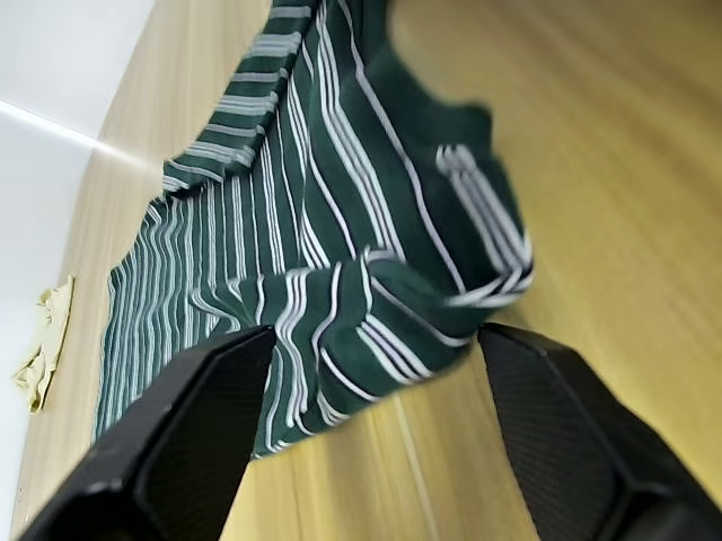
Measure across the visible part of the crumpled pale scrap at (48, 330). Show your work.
True span ≈ 19.9 cm
Edge pixels: (27, 397), (63, 285)
Apparent span = √((63 - 27)² + (397 - 285)²) = 118 px
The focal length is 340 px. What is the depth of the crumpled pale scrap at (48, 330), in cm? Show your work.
Depth = focal length × true span / apparent span = 340 × 19.9 / 118 = 57.3 cm
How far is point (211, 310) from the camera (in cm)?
21.4
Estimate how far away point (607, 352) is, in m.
0.088
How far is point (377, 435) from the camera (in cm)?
12.8
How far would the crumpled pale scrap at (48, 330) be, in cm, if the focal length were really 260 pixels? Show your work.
Depth = focal length × true span / apparent span = 260 × 19.9 / 118 = 43.8 cm
